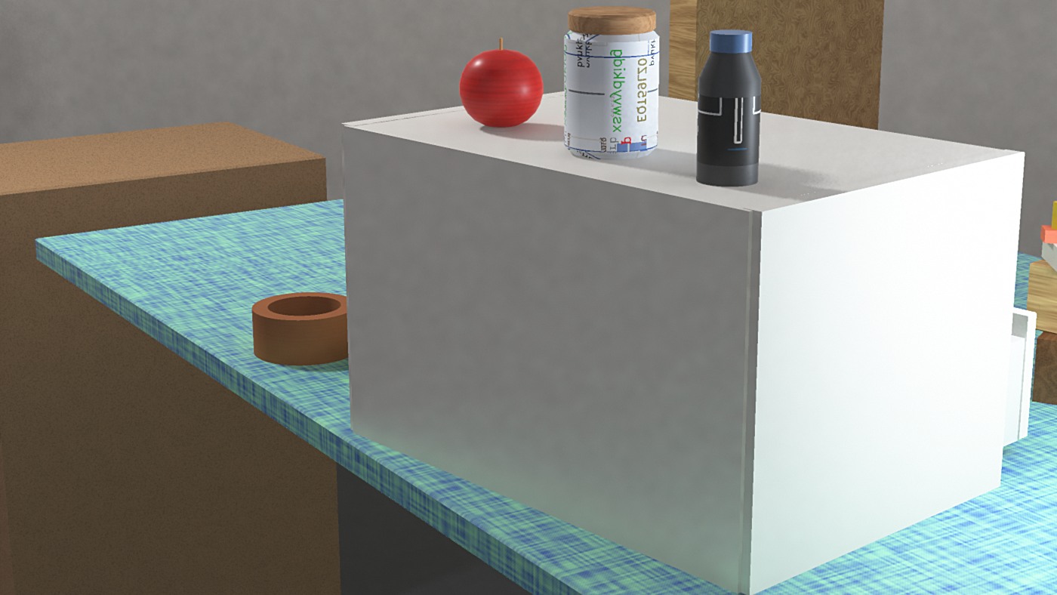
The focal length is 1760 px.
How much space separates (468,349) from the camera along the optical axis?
56.89 inches

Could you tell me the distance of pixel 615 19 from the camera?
52.52 inches

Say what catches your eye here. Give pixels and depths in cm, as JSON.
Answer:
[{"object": "jar", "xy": [611, 82], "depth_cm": 134.4}]

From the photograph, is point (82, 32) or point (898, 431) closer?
point (898, 431)

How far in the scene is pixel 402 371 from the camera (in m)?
1.519

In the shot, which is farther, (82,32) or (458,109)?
(82,32)

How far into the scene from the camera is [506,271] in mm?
1390

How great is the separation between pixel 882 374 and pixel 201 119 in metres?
4.622

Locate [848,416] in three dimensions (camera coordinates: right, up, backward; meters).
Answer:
(0.237, -0.088, -1.297)

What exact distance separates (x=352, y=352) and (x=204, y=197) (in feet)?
4.521

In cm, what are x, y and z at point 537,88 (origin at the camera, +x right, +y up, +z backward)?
(0.7, 17.6, -148.4)

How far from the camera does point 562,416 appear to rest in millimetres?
1371

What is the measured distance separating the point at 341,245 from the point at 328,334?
51.1 cm

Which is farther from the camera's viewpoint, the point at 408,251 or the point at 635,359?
the point at 408,251

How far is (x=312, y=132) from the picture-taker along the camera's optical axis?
555.8 centimetres

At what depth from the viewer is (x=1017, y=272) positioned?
2.139 meters

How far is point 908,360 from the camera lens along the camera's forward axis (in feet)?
4.381

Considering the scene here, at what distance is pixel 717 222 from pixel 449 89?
4190 millimetres
